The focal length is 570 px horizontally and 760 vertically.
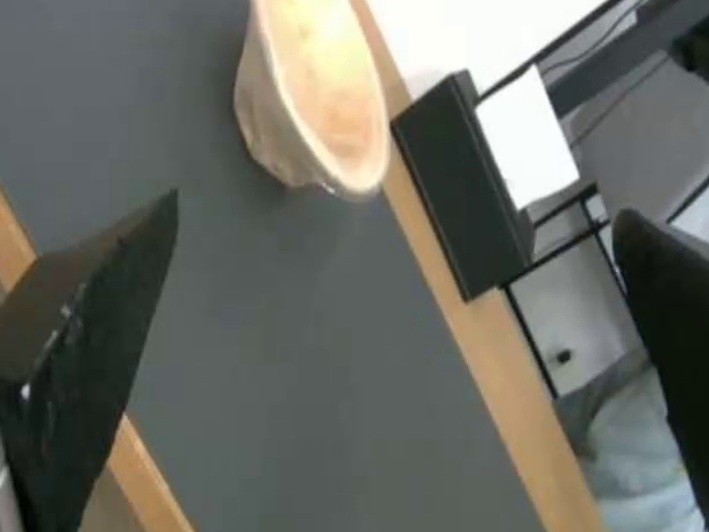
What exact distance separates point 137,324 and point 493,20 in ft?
2.546

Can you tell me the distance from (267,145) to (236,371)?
12.2 centimetres

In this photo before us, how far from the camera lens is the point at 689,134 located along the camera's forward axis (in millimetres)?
1673

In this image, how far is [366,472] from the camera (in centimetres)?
41.1

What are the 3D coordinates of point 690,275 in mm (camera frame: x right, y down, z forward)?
(59, 1, 99)

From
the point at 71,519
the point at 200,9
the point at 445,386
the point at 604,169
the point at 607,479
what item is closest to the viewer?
the point at 71,519

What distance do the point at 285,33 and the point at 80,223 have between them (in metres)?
0.245

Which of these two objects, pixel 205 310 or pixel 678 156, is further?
pixel 678 156

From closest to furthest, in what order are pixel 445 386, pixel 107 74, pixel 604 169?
pixel 107 74 < pixel 445 386 < pixel 604 169

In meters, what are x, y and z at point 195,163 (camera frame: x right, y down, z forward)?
(-0.102, -0.050, 0.360)

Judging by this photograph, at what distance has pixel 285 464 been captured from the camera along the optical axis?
0.342 m

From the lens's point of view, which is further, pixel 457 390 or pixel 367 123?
pixel 457 390

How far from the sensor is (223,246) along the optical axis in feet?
1.174

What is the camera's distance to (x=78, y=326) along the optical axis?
87 millimetres

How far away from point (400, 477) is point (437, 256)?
293 millimetres

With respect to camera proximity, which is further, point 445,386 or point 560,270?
point 560,270

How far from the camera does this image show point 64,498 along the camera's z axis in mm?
86

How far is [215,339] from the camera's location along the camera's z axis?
0.326 metres

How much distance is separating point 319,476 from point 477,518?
234 mm

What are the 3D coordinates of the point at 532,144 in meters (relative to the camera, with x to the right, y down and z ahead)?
(0.231, -0.119, 0.731)

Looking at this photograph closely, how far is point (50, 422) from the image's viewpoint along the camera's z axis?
0.265 feet

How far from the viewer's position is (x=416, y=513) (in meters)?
0.450

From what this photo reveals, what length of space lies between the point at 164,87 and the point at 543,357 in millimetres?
3048
